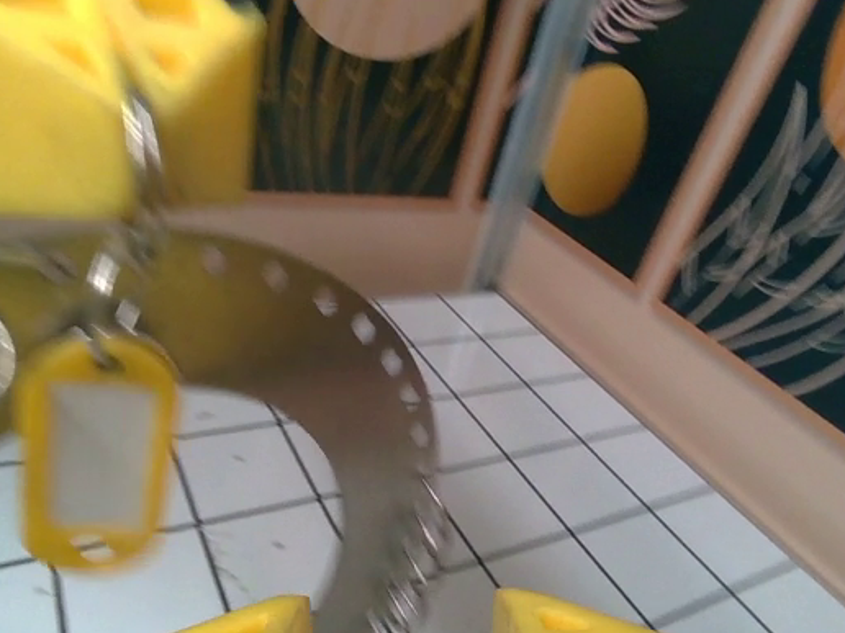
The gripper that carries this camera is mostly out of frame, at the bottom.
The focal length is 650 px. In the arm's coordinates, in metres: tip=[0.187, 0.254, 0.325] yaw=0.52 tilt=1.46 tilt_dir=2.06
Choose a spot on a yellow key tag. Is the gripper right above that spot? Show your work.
Yellow key tag: at (95, 448)
Spot straight below the gripper: below the image
Offset right in the image ≈ -0.048 m
Offset up in the image ≈ 0.015 m
Image right, in the arm's axes = (cos(yaw), sin(yaw)) = (cos(0.52), sin(0.52)) = (0.868, 0.497)
Image up, in the arm's axes = (-sin(yaw), cos(yaw)) = (-0.497, 0.868)
Move = offset right × image right + offset up × image up = -0.048 × (0.868, 0.497) + 0.015 × (-0.497, 0.868) = (-0.049, -0.011) m
New position = tip + move = (0.187, 0.254) + (-0.049, -0.011) = (0.138, 0.243) m
Length of the move = √((-0.049)² + (-0.011)²) = 0.050 m
Lined up (within 0.02 m)? 0.050 ≥ 0.02, so no
